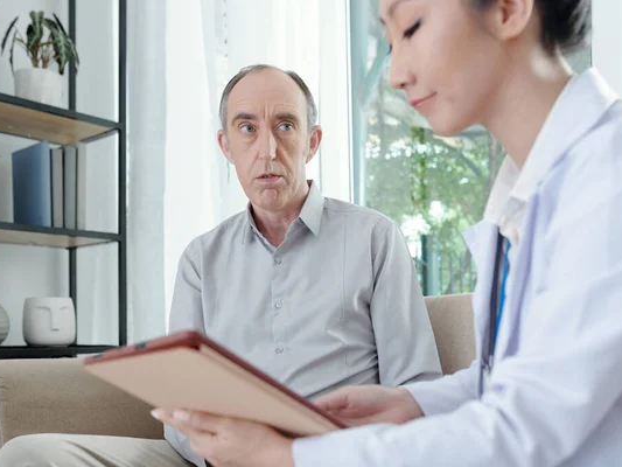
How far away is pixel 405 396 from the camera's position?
38.9 inches

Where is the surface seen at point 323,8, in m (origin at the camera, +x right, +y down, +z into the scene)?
(0.04, -0.76, 2.66)

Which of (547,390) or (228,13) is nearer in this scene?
(547,390)

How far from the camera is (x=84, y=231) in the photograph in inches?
103

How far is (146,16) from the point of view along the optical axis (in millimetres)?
2924

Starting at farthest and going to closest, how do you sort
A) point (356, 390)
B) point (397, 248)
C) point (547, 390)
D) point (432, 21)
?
point (397, 248) → point (356, 390) → point (432, 21) → point (547, 390)

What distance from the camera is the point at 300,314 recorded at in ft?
5.58

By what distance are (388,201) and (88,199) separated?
118 cm

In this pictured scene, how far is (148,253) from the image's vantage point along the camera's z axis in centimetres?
285

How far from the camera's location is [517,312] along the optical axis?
74 centimetres

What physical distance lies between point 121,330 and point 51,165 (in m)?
0.61

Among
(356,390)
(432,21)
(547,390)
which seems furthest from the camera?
(356,390)

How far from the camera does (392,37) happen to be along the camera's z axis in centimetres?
82

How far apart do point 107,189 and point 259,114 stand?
138 centimetres

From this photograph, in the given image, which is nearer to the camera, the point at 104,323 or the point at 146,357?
the point at 146,357

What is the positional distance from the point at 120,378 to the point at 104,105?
8.12 feet

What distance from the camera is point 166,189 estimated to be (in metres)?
2.85

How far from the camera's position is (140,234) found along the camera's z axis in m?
2.88

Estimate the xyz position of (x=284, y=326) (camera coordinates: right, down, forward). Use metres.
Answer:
(-0.06, 0.20, 1.70)

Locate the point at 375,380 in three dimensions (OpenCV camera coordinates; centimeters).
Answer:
(13, 31, 167)

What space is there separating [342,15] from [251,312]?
1328mm

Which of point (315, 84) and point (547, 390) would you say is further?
point (315, 84)

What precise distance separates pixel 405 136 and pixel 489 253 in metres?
1.86
